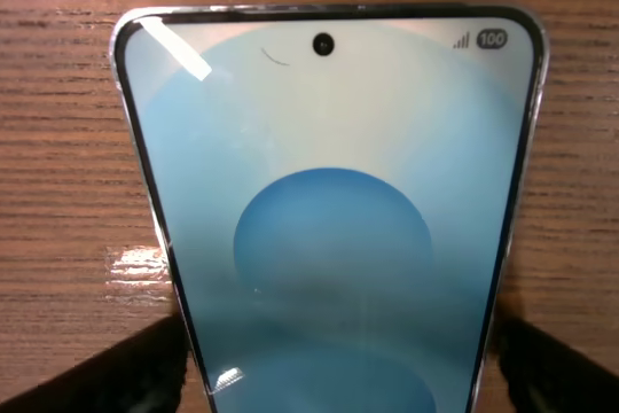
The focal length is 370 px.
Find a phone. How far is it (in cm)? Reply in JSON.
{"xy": [332, 119], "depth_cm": 6.5}
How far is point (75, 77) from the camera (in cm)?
7.1
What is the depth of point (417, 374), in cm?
9.4
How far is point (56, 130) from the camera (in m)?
0.075
